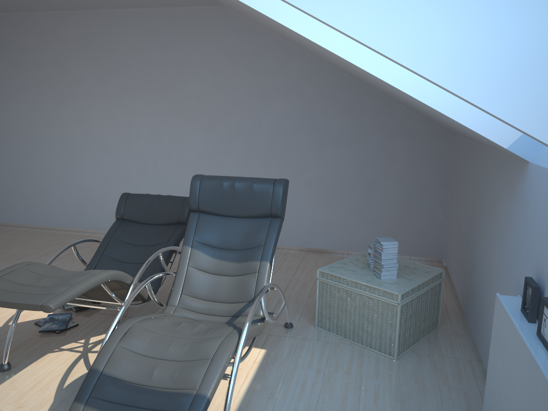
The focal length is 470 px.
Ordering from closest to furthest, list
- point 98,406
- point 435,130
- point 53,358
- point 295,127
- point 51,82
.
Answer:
1. point 98,406
2. point 53,358
3. point 435,130
4. point 295,127
5. point 51,82

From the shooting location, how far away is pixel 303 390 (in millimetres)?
3032

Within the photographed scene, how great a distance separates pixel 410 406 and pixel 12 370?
103 inches

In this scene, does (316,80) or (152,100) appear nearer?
(316,80)

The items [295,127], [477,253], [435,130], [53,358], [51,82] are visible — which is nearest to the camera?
[53,358]

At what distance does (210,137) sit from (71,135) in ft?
6.51

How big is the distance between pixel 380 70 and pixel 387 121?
2.91m

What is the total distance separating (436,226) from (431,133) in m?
1.08

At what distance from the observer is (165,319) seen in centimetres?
286

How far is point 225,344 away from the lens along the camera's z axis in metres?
2.49

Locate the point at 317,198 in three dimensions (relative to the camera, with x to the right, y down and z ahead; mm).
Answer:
(536, -82, 5827)

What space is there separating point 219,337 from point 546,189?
1813 mm

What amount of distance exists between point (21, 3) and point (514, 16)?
6076 millimetres

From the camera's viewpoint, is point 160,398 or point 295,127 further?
point 295,127

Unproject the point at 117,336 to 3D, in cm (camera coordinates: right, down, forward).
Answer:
(-85, 71, 258)

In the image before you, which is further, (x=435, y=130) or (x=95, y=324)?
(x=435, y=130)

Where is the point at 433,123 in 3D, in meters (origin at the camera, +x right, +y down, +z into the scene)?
(1.80, -0.93, 5.35)

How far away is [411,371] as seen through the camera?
3277 mm

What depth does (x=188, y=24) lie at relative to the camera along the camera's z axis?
5773 mm

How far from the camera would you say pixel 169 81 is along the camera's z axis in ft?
19.6

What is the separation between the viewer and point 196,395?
7.32 ft

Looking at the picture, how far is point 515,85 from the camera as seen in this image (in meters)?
1.27

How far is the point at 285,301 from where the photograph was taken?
142 inches
